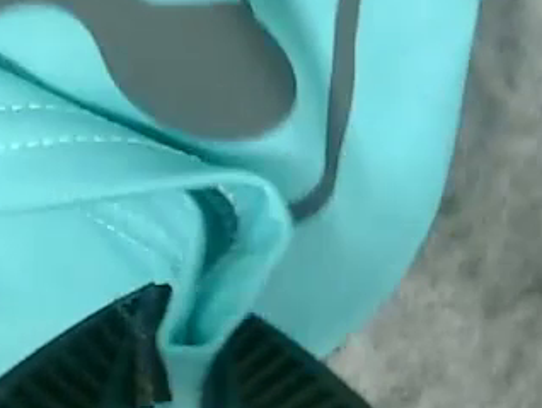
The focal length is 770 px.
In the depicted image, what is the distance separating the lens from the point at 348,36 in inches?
5.87

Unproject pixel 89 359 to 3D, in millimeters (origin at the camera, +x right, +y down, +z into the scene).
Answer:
(-26, 22, 111)

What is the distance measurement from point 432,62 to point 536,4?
4.0 cm

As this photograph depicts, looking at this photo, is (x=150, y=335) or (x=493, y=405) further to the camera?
(x=493, y=405)

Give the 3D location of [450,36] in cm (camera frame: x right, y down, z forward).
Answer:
(3.4, -3.1, 14.8)

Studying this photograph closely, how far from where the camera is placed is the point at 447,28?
0.15 m

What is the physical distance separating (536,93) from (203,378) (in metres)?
0.11

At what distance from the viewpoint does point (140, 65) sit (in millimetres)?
139

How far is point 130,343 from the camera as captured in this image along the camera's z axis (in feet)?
0.39

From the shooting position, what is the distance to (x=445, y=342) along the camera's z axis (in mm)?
214

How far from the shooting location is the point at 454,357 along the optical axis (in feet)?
0.71

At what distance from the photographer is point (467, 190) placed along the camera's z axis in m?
0.19

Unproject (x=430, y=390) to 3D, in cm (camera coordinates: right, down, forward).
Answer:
(4.4, 5.1, 22.1)

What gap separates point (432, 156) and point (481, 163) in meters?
0.04

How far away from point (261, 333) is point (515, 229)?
101mm

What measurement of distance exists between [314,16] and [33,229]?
7.1 centimetres

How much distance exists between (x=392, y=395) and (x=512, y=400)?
0.03m

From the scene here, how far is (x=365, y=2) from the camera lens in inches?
5.76

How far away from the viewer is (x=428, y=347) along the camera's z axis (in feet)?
0.70
